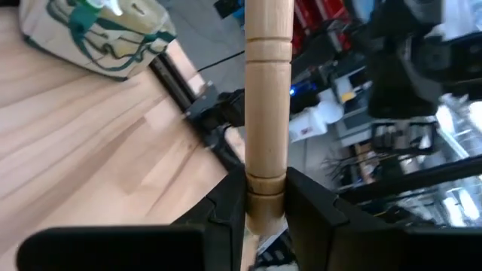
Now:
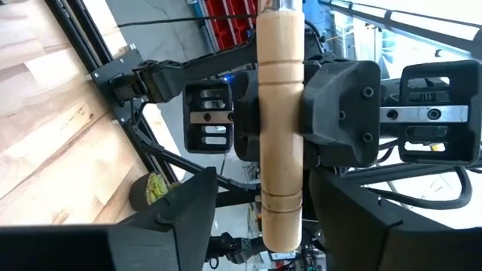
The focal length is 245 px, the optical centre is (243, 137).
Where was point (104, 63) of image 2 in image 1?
[192, 102]
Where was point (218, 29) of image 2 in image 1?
hidden
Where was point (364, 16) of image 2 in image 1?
out of view
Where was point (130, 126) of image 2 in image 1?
[218, 149]
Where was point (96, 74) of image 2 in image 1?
[188, 113]
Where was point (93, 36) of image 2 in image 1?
[181, 83]
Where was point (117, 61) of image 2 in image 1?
[200, 98]
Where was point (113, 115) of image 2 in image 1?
[204, 143]
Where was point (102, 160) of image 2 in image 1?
[202, 181]
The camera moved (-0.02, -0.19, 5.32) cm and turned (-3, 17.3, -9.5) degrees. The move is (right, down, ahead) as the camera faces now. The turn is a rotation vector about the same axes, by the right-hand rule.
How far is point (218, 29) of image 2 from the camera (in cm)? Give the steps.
Match in image 1: hidden, so can't triangulate
Depth by eye ≈ 417.2 cm
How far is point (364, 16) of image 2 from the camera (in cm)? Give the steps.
Match in image 1: out of view, so can't triangulate
Depth by eye ≈ 324.2 cm
